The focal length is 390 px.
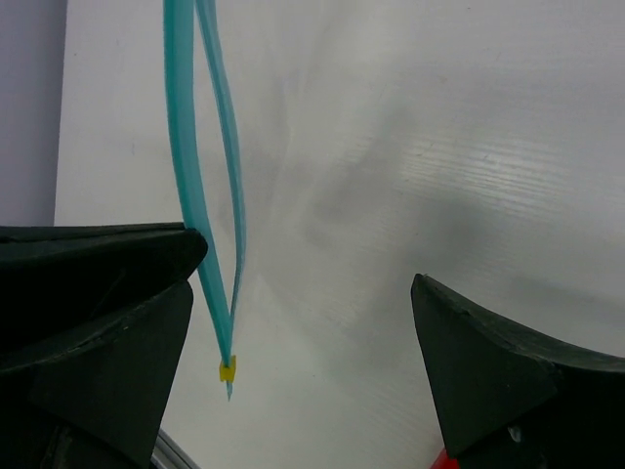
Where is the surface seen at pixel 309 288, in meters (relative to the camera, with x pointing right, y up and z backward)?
(-0.004, -0.039, -0.292)

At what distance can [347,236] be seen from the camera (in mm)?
271

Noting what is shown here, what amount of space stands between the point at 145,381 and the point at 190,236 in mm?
68

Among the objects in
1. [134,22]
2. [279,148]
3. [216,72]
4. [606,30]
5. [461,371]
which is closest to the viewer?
[461,371]

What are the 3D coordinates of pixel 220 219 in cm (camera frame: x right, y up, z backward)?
(-8.6, 1.6, -35.2)

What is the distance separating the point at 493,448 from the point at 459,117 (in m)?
0.186

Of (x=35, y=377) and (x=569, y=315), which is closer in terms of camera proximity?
(x=35, y=377)

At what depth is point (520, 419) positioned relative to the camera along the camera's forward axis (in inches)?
2.80

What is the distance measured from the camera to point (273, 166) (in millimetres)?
309

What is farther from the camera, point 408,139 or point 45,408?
point 408,139

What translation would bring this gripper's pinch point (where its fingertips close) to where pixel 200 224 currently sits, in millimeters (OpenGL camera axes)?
(-45, 25, -22)

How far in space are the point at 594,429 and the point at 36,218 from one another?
2.327 ft

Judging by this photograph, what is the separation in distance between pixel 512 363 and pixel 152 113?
1.397 feet

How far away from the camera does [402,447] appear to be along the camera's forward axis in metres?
0.250

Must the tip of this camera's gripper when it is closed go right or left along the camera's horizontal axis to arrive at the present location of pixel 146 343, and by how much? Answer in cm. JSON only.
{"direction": "left", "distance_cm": 4.3}

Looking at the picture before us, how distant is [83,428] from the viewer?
8.0cm

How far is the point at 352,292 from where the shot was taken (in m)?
0.270

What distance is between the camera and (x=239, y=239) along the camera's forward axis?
33.6 centimetres

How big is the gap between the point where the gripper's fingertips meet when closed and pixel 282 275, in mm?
160

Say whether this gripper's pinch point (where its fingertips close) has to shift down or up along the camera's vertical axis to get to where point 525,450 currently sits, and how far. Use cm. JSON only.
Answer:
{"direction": "down", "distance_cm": 2.1}

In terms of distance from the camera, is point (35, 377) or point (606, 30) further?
point (606, 30)

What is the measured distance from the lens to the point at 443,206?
230mm

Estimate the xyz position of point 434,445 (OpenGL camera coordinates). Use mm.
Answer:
(74, -129, -237)

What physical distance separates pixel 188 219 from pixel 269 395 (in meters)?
0.204

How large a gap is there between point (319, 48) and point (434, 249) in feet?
0.544

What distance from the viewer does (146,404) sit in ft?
0.357

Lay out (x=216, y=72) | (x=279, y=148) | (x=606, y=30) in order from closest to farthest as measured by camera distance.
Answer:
(x=606, y=30) → (x=279, y=148) → (x=216, y=72)
